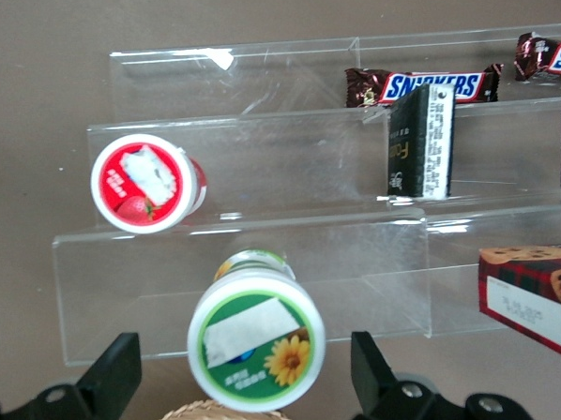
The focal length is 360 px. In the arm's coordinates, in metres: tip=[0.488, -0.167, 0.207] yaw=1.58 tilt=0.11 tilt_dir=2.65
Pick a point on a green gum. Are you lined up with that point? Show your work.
Green gum: at (256, 339)
Spot straight below the gripper: (247, 337)
Offset right in the image: about 0.003 m
Offset up in the image: about 0.005 m
Image right, in the arm's axes = (cos(yaw), sin(yaw)) = (cos(1.58), sin(1.58)) = (-0.009, 1.000)
Image up, in the arm's axes = (-sin(yaw), cos(yaw)) = (-1.000, -0.009)
Move = offset right * image right + offset up * image up = 0.003 * (-0.009, 1.000) + 0.005 * (-1.000, -0.009) = (-0.005, 0.003) m
New position = tip + move = (0.488, -0.167) + (-0.005, 0.003) = (0.483, -0.164) m
Length of the move = sqrt((-0.005)^2 + 0.003^2) = 0.006 m
Lined up (within 0.02 m)? 0.006 < 0.02, so yes
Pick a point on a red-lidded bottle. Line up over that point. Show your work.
Red-lidded bottle: at (144, 183)
Spot straight below the gripper: (247, 337)
Offset right in the image: about -0.055 m
Offset up in the image: about 0.070 m
Image right, in the arm's axes = (cos(yaw), sin(yaw)) = (cos(1.58), sin(1.58)) = (-0.009, 1.000)
Image up, in the arm's axes = (-sin(yaw), cos(yaw)) = (-1.000, -0.009)
Move = offset right * image right + offset up * image up = -0.055 * (-0.009, 1.000) + 0.070 * (-1.000, -0.009) = (-0.070, -0.056) m
New position = tip + move = (0.488, -0.167) + (-0.070, -0.056) = (0.418, -0.223) m
Length of the move = sqrt((-0.070)^2 + (-0.056)^2) = 0.090 m
Lined up before moving (within 0.02 m)? 0.090 >= 0.02, so no
